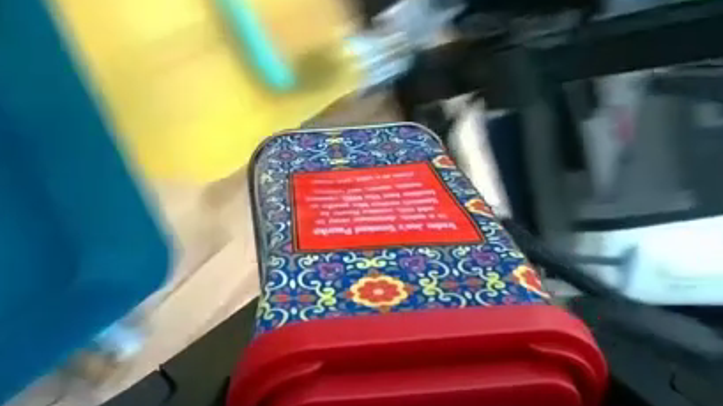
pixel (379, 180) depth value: 10.7 centimetres
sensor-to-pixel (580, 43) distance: 50.8 centimetres
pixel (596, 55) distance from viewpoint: 50.1 centimetres
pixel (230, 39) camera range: 43.7 centimetres
